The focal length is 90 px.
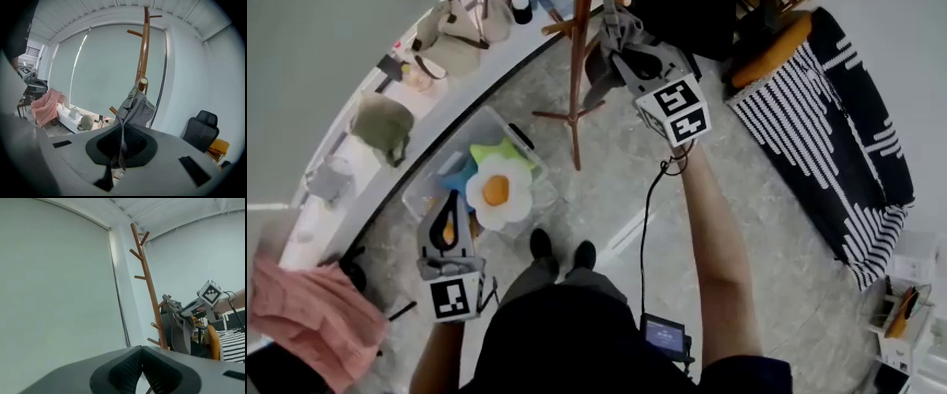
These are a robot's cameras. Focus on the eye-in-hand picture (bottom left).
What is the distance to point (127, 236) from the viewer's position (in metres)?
1.53

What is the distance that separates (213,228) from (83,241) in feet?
9.11

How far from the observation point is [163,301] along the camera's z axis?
429mm

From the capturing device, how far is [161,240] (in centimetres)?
211.6

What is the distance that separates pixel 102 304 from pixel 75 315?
1.136 ft

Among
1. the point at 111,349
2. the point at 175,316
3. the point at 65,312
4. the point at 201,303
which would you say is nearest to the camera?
the point at 201,303

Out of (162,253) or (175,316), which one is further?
(162,253)

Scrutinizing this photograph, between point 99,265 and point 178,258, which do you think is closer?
point 99,265

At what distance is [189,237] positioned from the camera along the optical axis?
163.2 cm

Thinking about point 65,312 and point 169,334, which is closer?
point 65,312

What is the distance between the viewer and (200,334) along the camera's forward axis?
3.373ft

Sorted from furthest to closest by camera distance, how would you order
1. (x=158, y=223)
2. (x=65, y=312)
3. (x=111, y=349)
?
(x=158, y=223), (x=111, y=349), (x=65, y=312)

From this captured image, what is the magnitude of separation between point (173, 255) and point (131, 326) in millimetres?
1961

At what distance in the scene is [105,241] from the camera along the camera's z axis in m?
1.46

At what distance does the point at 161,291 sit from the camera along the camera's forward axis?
212.5 cm

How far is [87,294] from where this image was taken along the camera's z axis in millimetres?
1001

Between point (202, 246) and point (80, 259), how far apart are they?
8.080 feet

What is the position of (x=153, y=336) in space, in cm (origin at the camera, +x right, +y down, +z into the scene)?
(45.0, 61.3, 123.6)

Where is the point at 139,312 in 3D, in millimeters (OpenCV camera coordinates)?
(219, 221, 1155)

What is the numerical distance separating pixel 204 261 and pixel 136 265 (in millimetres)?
1590

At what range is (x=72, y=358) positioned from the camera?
0.68m

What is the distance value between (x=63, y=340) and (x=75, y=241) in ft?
3.63

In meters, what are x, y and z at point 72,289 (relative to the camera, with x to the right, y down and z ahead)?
(-0.501, -0.068, 0.893)
